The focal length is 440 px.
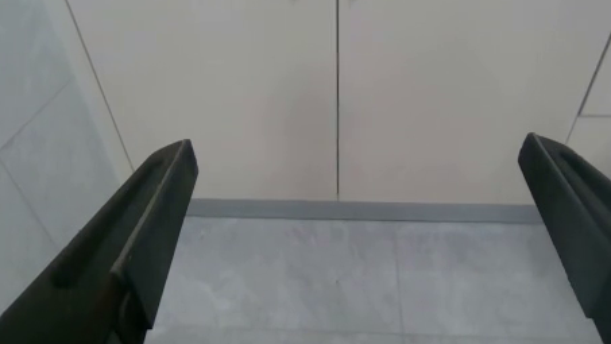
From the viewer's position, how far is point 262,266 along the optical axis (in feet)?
3.082

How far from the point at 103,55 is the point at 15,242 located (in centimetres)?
32.1

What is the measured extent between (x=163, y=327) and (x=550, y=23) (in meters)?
0.845

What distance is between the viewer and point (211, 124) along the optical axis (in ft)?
2.665

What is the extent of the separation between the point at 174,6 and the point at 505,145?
612 mm

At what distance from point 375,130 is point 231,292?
1.427 feet

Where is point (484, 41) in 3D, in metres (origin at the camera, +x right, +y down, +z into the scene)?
(0.276, -0.202, 0.655)

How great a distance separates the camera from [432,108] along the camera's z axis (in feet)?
2.445

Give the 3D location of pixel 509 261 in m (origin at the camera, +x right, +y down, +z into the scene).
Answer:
(0.432, 0.189, 0.899)

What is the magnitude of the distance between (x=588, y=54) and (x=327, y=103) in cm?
42.4

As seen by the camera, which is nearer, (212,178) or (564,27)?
(564,27)

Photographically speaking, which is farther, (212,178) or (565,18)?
(212,178)

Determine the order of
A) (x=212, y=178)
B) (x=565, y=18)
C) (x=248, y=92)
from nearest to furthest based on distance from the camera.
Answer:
(x=565, y=18), (x=248, y=92), (x=212, y=178)

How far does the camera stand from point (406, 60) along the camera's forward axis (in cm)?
69.1

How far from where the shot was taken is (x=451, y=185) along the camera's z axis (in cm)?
86.2

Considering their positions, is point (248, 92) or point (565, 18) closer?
point (565, 18)

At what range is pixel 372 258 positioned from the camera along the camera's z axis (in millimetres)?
938

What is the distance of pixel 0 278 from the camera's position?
0.615 m

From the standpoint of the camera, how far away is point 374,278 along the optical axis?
2.937ft

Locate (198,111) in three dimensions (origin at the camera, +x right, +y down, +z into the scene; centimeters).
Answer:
(-19.2, -10.9, 79.4)

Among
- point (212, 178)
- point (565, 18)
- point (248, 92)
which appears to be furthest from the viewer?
point (212, 178)

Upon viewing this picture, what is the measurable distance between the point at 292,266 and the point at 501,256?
44.9 centimetres

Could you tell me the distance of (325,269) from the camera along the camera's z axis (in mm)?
923
